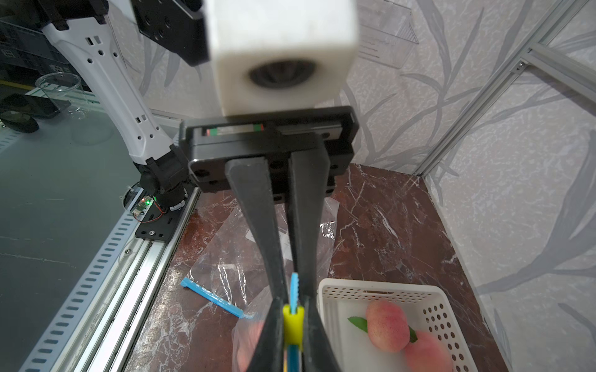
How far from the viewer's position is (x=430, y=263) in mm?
541

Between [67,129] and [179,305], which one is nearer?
[179,305]

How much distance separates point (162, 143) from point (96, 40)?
15.5cm

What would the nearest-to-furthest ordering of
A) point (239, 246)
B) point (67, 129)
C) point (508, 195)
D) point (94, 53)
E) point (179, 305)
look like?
point (94, 53), point (179, 305), point (239, 246), point (508, 195), point (67, 129)

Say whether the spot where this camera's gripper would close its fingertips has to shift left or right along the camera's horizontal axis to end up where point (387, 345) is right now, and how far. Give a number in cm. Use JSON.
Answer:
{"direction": "right", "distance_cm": 16.7}

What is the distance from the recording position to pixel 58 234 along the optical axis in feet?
1.362

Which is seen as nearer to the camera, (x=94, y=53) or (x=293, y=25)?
(x=293, y=25)

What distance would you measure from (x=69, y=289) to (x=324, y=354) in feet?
1.700

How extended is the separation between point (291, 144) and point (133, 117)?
1.169 ft

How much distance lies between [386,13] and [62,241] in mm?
822

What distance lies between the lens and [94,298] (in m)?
0.366

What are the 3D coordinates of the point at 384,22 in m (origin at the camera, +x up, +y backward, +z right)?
(0.364, -0.494, 0.220)

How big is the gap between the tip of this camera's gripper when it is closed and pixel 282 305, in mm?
10

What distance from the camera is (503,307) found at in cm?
47.7

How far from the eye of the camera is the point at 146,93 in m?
0.671

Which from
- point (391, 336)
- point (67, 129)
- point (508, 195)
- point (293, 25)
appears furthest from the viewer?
point (67, 129)

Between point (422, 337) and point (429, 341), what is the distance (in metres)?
0.012

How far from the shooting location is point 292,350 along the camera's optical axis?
0.261ft

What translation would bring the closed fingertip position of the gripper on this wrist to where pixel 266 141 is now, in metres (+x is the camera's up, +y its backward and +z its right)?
(0.073, -0.014, -0.013)

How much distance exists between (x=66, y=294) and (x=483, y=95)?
40.21 inches

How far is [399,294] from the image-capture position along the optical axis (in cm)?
41.7

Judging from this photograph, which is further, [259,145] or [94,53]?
[94,53]

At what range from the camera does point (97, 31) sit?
0.285 m

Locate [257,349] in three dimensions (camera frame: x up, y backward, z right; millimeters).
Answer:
(-48, -66, -11)

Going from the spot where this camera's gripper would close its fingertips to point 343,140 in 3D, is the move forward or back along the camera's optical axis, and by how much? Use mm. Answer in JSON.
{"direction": "forward", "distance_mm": 39}

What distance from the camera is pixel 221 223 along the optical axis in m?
0.500

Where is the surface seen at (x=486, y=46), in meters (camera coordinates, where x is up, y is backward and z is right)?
(0.322, -0.510, 0.478)
